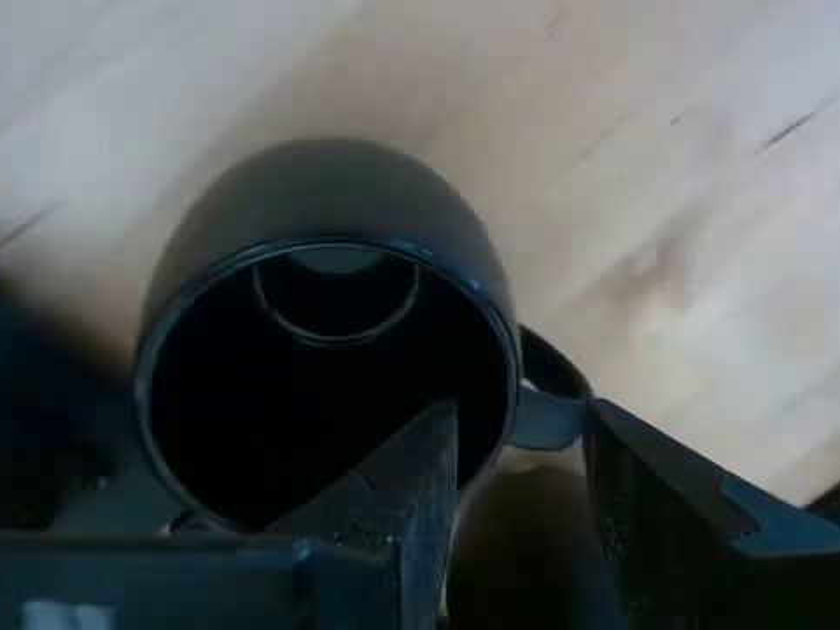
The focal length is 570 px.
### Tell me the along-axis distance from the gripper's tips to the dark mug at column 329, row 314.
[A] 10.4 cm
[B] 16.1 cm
[A]

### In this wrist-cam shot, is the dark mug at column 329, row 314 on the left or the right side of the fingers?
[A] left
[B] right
[A]

